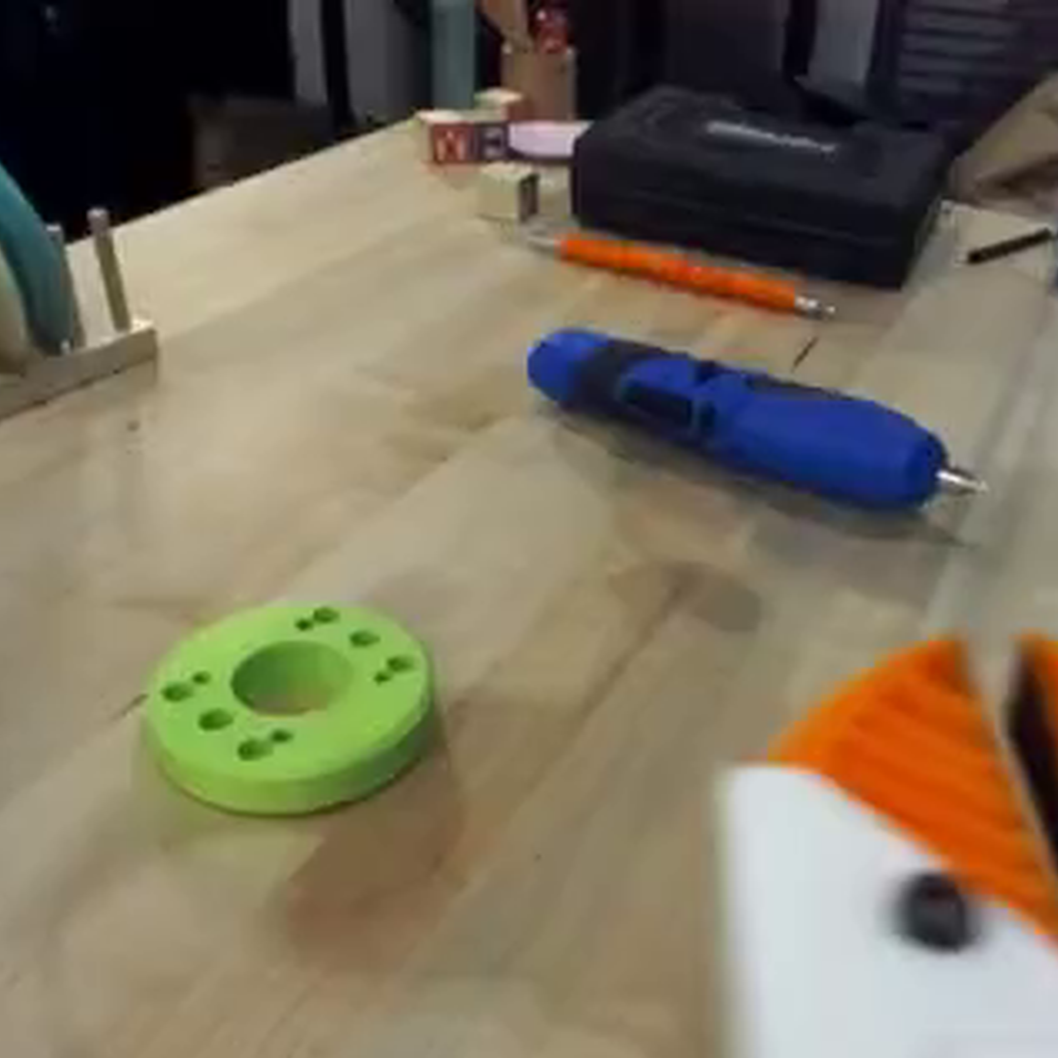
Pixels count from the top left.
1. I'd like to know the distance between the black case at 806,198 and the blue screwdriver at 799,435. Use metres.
0.286
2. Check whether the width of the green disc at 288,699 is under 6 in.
yes
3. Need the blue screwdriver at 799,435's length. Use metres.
0.221
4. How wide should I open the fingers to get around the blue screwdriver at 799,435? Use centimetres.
4.2
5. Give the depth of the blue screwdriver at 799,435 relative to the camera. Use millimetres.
535
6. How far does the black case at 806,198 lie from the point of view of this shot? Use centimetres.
75.6
